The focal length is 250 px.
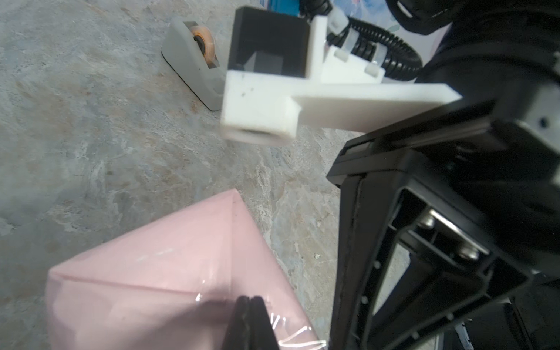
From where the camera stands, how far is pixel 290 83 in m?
0.095

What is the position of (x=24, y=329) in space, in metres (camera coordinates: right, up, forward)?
(-0.166, -0.093, 0.146)

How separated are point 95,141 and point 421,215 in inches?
10.67

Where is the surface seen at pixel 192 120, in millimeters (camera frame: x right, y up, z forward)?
(-114, 65, 307)

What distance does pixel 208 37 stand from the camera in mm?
316

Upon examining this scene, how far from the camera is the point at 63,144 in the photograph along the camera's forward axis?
0.208 metres

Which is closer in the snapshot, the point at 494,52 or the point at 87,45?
the point at 494,52

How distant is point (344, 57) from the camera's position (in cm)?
11.8

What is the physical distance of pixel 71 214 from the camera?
189mm

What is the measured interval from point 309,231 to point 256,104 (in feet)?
0.842

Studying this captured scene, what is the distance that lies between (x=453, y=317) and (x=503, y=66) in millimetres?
96

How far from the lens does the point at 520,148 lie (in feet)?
0.265

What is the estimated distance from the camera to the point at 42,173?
0.189 meters

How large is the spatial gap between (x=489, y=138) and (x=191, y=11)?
0.496 m

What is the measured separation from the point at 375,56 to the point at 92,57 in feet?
1.040

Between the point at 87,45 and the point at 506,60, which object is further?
the point at 87,45

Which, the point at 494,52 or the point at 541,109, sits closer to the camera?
the point at 541,109

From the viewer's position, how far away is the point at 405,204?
0.103m

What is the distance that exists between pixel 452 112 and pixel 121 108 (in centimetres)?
29.5

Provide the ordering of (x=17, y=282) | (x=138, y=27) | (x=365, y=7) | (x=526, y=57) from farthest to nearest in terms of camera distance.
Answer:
(x=365, y=7) → (x=138, y=27) → (x=17, y=282) → (x=526, y=57)

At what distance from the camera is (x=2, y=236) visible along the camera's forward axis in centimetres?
15.8

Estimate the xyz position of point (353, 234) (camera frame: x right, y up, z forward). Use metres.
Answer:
(0.032, -0.024, 0.115)

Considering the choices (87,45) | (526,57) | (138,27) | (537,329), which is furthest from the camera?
(138,27)
